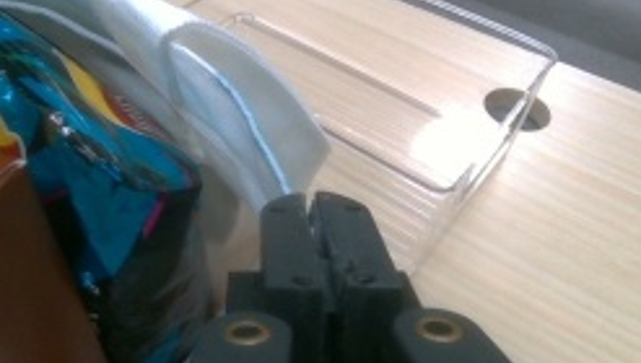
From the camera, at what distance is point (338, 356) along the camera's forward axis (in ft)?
0.266

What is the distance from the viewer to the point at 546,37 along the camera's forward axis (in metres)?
1.679

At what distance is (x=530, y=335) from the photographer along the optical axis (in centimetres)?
31.7

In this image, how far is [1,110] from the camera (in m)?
0.122

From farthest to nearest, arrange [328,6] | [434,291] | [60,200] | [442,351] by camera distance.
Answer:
[328,6] > [434,291] > [60,200] > [442,351]

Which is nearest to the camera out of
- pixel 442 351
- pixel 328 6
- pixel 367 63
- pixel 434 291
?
pixel 442 351

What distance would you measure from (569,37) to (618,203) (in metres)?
1.455

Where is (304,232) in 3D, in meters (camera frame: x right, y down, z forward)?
(-0.003, 0.009, 0.095)

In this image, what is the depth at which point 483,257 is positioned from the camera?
349 millimetres

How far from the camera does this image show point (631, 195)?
400mm

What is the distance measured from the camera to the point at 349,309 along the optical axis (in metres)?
0.079

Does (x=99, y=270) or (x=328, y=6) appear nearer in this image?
(x=99, y=270)

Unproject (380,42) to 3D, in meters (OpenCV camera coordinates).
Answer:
(0.049, -0.117, 0.489)

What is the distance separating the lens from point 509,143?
416 mm

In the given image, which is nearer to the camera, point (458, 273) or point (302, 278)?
point (302, 278)

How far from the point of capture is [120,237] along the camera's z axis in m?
0.154

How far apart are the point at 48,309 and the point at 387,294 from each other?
115 millimetres

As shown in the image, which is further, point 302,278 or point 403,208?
point 403,208

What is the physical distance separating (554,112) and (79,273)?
0.391 meters

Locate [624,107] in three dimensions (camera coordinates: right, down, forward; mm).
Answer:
(232, -56, 465)

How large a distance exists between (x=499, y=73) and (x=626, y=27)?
1532 millimetres

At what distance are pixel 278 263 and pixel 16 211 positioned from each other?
0.082 meters

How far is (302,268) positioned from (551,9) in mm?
1910
